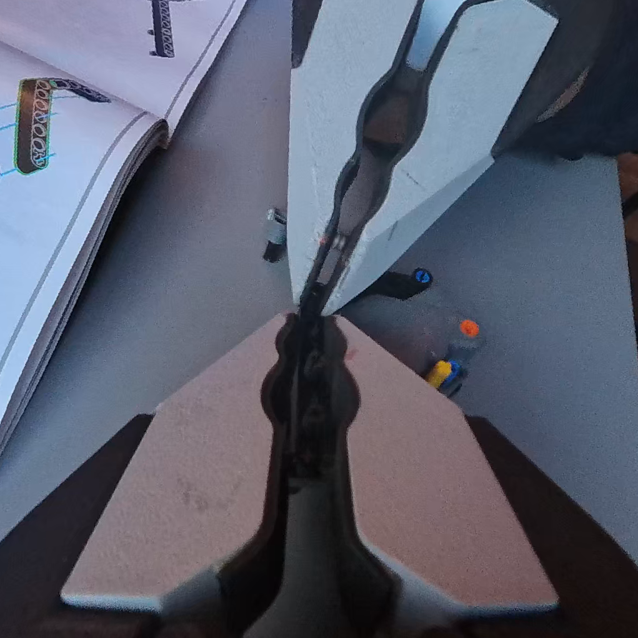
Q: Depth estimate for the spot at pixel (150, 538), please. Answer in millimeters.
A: The spot at pixel (150, 538) sits about 69 millimeters away.
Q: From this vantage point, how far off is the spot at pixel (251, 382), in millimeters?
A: Looks like 103 millimeters.
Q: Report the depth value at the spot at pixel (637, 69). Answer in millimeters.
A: Looks like 294 millimeters.
